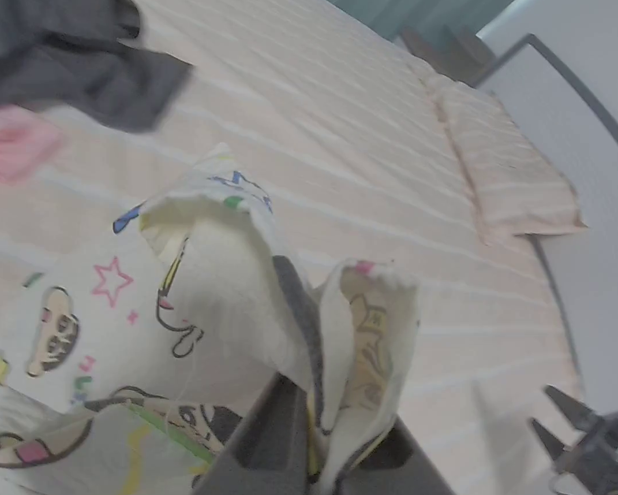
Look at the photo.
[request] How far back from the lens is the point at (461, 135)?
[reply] Approximately 30.2 inches.
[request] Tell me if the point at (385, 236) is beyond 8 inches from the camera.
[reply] Yes.
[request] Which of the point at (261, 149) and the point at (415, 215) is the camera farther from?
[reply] The point at (415, 215).
